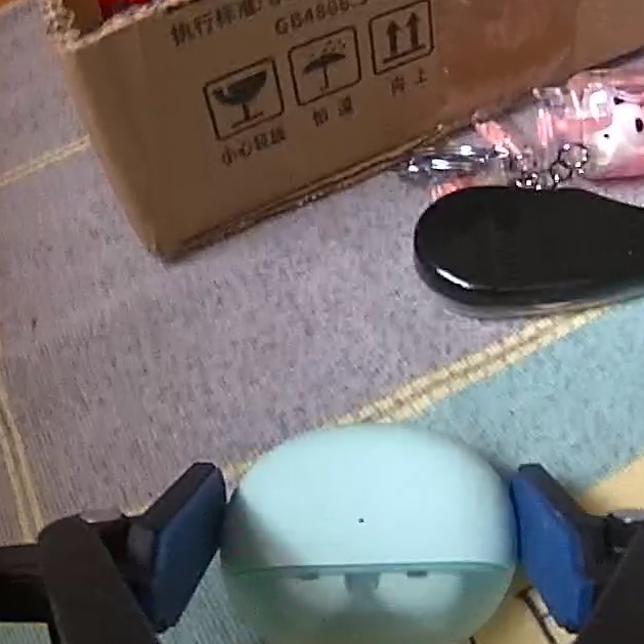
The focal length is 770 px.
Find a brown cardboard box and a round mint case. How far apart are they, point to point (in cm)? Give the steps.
Brown cardboard box: pixel (232, 99), depth ≈ 19.1 cm
Round mint case: pixel (369, 543), depth ≈ 12.8 cm
Offset across the image ≈ 10.0 cm
Depth offset = 19.1 − 12.8 = 6.3 cm
Distance = √(offset across the image² + depth offset²) = √(10.0² + 6.3²) = 11.8 cm
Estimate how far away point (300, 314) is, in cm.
20.2
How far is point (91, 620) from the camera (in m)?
0.074
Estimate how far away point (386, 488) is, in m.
0.135
